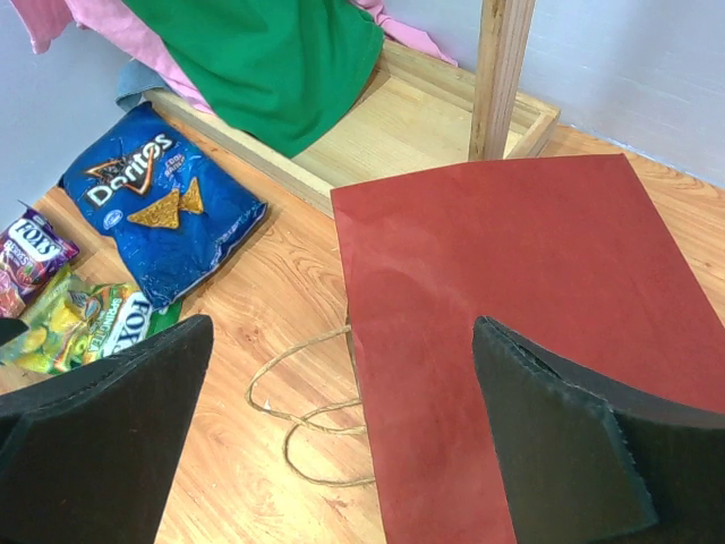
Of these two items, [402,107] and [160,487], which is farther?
[402,107]

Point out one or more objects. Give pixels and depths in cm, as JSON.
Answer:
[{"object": "paper bag", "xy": [510, 307], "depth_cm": 32.3}]

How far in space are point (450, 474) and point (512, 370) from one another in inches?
7.79

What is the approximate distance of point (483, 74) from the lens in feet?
1.078

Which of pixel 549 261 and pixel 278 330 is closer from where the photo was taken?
pixel 549 261

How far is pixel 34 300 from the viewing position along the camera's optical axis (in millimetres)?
547

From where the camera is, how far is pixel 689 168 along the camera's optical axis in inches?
18.96

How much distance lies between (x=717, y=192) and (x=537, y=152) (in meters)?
0.193

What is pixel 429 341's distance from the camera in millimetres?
311

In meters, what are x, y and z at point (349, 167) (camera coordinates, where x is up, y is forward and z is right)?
(0.130, 0.562, -0.012)

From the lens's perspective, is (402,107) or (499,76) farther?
(402,107)

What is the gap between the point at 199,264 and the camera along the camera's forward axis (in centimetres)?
51.2

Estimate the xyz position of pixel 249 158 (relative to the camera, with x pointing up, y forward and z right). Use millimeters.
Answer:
(142, 563, -140)

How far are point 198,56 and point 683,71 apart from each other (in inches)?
19.82

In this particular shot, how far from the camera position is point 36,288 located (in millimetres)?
541

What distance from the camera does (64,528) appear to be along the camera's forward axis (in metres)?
0.077

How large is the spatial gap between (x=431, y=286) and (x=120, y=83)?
57.9 cm

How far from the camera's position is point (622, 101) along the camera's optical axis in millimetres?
472
